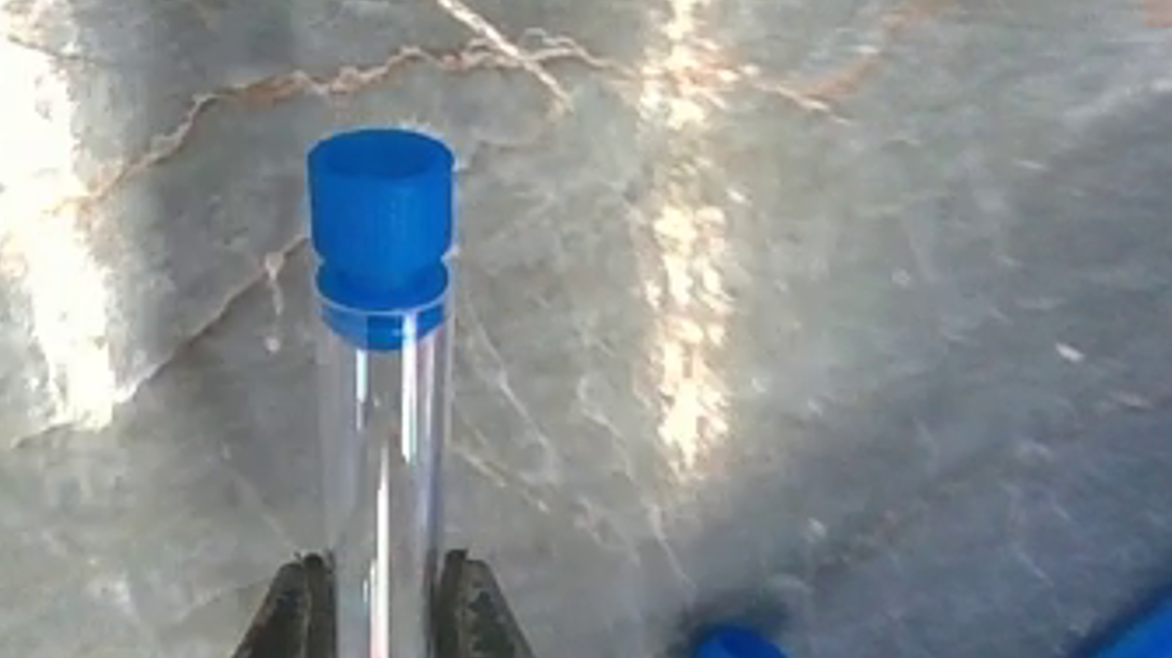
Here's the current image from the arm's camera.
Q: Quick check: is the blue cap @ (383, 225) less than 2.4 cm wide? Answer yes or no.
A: yes
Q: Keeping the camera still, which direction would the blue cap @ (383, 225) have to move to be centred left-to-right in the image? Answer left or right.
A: right
